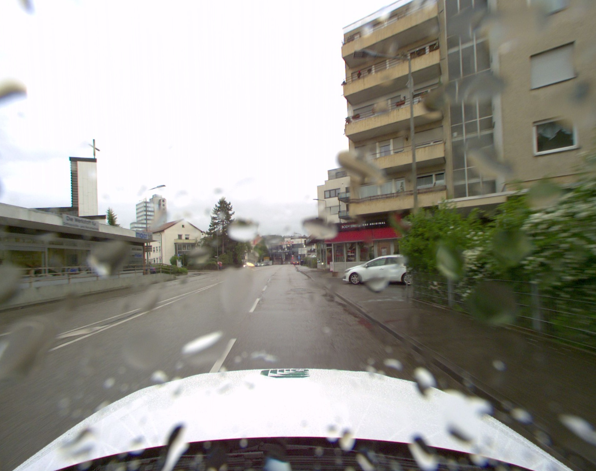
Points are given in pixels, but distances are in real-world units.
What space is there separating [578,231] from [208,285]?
16.6 metres

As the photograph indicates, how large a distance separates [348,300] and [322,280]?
33.3 feet

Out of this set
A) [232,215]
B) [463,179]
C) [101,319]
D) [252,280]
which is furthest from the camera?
[232,215]

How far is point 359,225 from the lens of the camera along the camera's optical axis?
2062 centimetres

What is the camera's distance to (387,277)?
15100 millimetres

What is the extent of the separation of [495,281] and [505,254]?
1.00 m

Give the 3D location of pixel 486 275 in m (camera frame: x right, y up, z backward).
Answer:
(3.99, -0.88, -6.58)

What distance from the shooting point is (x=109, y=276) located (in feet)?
69.3

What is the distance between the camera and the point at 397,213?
20266 mm

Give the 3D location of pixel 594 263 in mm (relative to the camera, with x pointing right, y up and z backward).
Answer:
(3839, -378, -4095)

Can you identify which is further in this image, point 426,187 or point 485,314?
point 426,187

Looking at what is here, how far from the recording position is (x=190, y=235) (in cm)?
6930

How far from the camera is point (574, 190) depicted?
4637mm

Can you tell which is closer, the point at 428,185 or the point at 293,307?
the point at 293,307

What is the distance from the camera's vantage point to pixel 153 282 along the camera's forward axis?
967 inches

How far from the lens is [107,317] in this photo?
7.85 meters

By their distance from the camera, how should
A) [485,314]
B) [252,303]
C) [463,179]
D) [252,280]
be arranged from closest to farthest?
1. [485,314]
2. [252,303]
3. [463,179]
4. [252,280]

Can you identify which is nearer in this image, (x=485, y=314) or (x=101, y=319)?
(x=485, y=314)

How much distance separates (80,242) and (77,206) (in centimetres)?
3079

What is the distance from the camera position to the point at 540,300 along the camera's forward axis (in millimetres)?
5045

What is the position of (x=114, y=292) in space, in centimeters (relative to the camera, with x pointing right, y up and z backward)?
(-1221, -370, -1871)

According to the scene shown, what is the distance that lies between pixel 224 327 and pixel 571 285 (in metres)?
6.17

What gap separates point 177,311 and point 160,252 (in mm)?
59308
